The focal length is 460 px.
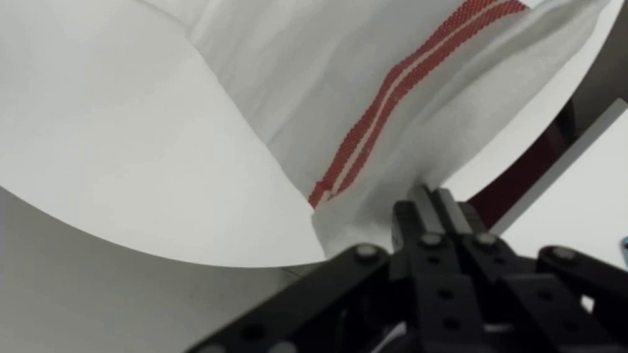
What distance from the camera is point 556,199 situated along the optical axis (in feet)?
1.954

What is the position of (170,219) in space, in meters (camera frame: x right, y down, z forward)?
(-0.209, 0.063, 0.686)

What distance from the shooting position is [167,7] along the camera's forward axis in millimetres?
507

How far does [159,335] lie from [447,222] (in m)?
0.858

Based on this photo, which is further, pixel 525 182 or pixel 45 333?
pixel 45 333

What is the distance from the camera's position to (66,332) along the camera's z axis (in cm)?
81.8

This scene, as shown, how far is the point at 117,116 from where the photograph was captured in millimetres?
604

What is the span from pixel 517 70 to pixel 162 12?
1.523 ft

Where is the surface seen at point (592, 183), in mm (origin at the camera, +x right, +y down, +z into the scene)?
(363, 10, 576)

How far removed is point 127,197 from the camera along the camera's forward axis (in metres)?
0.674

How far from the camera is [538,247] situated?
25.18 inches

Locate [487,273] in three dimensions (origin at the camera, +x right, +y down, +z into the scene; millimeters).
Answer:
(43, 24, 113)

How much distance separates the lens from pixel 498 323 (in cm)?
10.6

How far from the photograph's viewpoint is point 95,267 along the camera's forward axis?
3.062 feet

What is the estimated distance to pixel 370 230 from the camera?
181mm

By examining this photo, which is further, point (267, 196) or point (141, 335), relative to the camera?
point (141, 335)

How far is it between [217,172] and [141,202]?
131 millimetres

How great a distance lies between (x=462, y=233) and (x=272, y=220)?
0.541 metres

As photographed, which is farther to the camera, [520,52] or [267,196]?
[267,196]

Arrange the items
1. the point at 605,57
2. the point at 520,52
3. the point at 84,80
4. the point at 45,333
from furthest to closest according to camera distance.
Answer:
the point at 605,57, the point at 45,333, the point at 84,80, the point at 520,52

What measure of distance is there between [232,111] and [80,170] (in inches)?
9.67

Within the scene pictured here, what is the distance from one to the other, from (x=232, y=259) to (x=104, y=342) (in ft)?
1.024

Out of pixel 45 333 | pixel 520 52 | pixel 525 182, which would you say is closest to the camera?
pixel 520 52
